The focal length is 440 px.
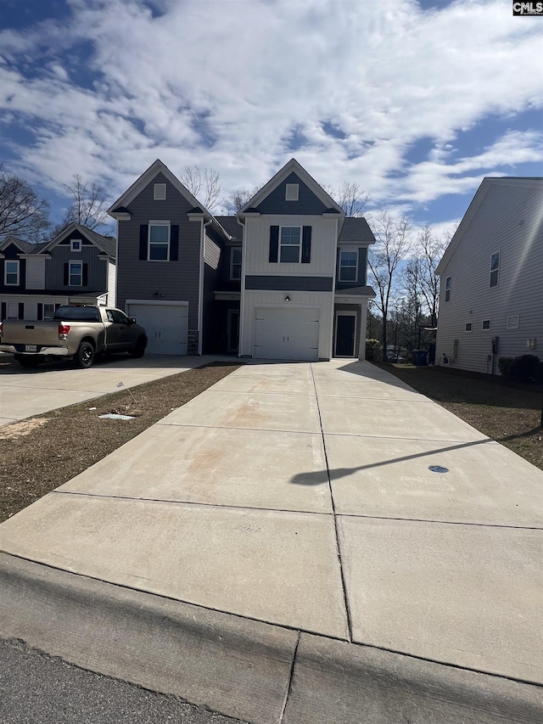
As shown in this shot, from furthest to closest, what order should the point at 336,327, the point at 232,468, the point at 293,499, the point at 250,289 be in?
the point at 336,327
the point at 250,289
the point at 232,468
the point at 293,499

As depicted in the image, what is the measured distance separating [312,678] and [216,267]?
20.0m

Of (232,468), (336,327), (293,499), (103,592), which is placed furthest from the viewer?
(336,327)

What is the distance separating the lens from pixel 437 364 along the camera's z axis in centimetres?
2311

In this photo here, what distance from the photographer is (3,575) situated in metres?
2.66

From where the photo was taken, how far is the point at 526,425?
6.93 m

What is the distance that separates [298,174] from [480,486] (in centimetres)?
1570

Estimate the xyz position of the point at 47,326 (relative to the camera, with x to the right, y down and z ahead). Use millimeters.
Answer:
(-5734, -914, 11195)

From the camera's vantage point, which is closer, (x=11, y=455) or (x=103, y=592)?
(x=103, y=592)

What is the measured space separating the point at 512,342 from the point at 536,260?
280 centimetres

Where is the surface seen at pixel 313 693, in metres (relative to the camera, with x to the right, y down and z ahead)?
(0.18, 1.45, 1.91)

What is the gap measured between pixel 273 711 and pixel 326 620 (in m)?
0.57

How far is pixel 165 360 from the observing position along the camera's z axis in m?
15.8

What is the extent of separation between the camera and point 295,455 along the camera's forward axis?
194 inches

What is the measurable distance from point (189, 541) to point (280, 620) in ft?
3.22

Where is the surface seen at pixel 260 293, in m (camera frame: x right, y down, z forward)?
(-0.43, -2.77, 17.58)

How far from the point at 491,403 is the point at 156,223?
48.1 feet

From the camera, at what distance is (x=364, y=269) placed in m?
21.3

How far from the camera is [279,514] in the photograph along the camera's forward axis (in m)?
3.47

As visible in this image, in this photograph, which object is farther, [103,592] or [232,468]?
[232,468]

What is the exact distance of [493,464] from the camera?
482 centimetres

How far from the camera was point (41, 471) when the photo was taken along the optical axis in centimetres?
427

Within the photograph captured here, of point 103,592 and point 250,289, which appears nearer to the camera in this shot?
point 103,592
